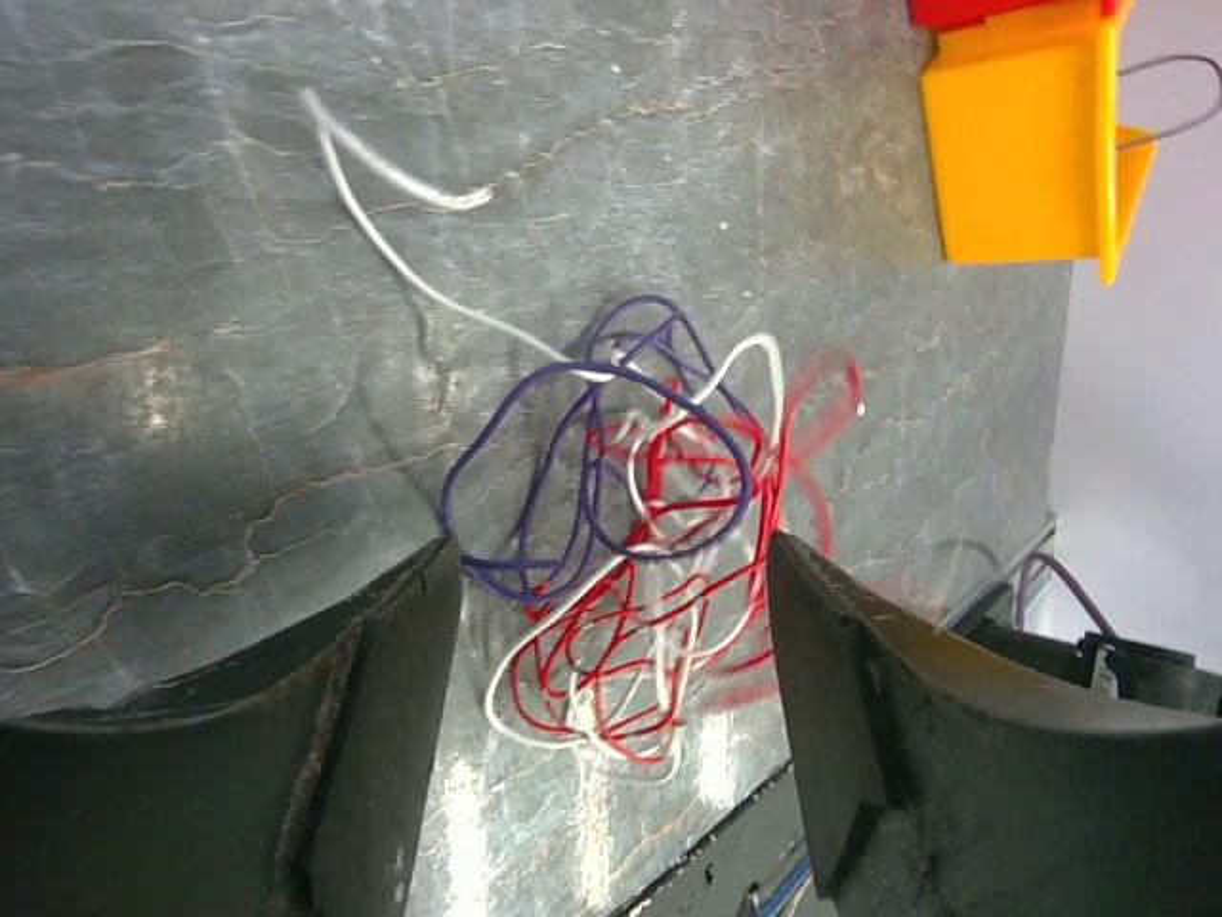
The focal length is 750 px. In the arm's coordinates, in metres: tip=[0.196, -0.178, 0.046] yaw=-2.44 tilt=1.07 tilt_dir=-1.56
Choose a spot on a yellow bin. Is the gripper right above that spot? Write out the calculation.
Yellow bin: at (1037, 182)
Where the gripper would land: (479, 530)
Error right in the picture ≈ 0.284 m
Error up in the picture ≈ 0.121 m
Picture right, in the arm's axes = (cos(yaw), sin(yaw)) = (cos(-2.44), sin(-2.44)) = (-0.764, -0.645)
Picture up, in the arm's axes = (-sin(yaw), cos(yaw)) = (0.645, -0.764)
Move = error right · picture right + error up · picture up = 0.284 · (-0.764, -0.645) + 0.121 · (0.645, -0.764) = (-0.139, -0.276) m
Goal = tip + move = (0.196, -0.178) + (-0.139, -0.276) = (0.057, -0.454) m
Length of the move = √((-0.139)² + (-0.276)²) = 0.309 m
Lined up (within 0.02 m)? 0.309 ≥ 0.02, so no
